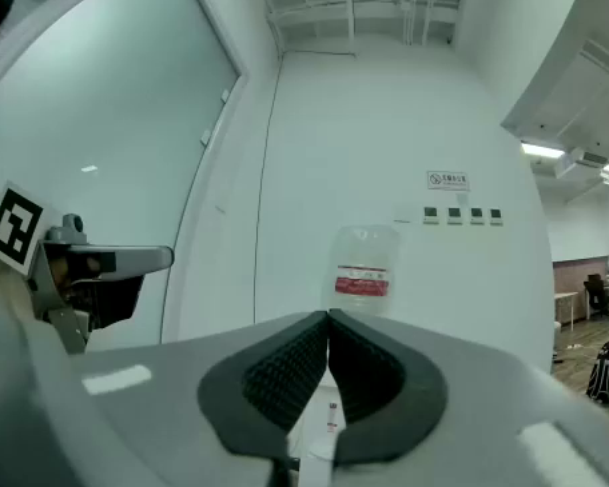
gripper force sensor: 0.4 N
What's the camera depth reading for point <485, 262> in centimeters? 82.7 cm
camera to the bottle at <365, 263> distance pls
(in centimeters) 73.0 cm
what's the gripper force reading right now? the gripper force sensor reads 0.4 N.
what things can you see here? gripper fingers, a clear bottle with a label, a black and white marker, a no smoking sign, wall panels, a frosted glass panel and a ceiling light.
How far does point <441, 254> lie from the point of view of this shot in centimeters? 89.8 cm
Could you check which is nearer to the camera, point <425, 215> or point <249, 64>? point <425, 215>
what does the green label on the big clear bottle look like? the label isn't green, it's red and white.
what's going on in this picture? a gripper with dark textured fingers is in the foreground of a white-walled indoor space, with a big clear bottle behind it and part of a room with tables off to the right.
